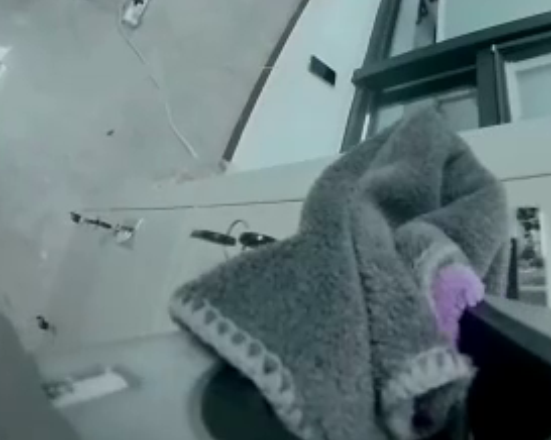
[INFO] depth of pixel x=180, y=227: 32.6 centimetres
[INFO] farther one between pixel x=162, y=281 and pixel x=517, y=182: Pixel x=162, y=281
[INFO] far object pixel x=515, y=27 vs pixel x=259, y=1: Pixel x=259, y=1
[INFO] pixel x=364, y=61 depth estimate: 139.1 centimetres
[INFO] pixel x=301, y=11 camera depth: 151.6 centimetres
